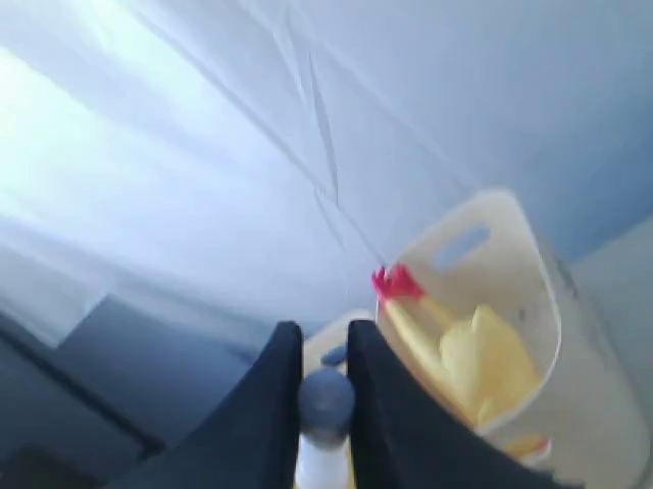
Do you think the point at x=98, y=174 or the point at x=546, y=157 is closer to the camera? That would be the point at x=546, y=157.
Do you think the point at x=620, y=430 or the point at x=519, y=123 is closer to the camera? That would be the point at x=620, y=430.
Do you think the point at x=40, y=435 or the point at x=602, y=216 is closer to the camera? That would be the point at x=602, y=216.
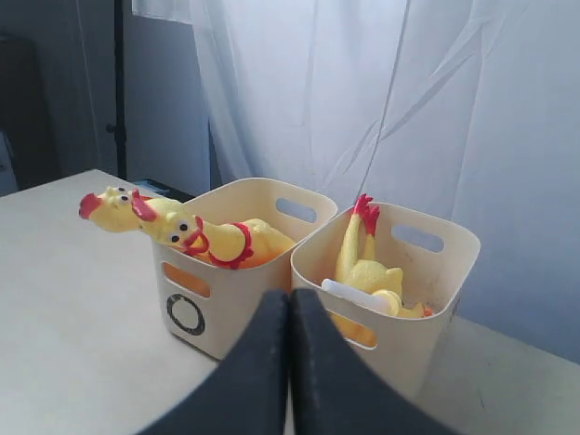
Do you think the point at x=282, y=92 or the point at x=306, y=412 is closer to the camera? That would be the point at x=306, y=412.
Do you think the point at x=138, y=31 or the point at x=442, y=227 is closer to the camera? That would be the point at x=442, y=227.
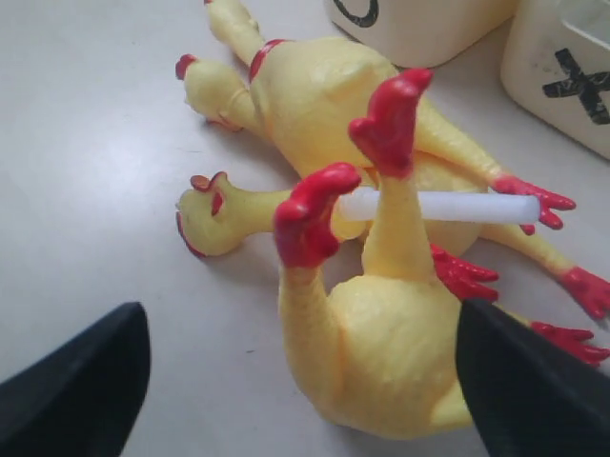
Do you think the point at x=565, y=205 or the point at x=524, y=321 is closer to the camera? That would be the point at x=565, y=205.
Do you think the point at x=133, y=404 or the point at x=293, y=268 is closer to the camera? That would be the point at x=133, y=404.
